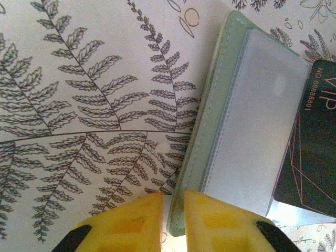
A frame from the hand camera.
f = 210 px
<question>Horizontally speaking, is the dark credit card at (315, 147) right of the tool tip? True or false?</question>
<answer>true</answer>
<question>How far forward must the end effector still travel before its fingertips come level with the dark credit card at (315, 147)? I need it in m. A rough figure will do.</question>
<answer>approximately 0.03m</answer>
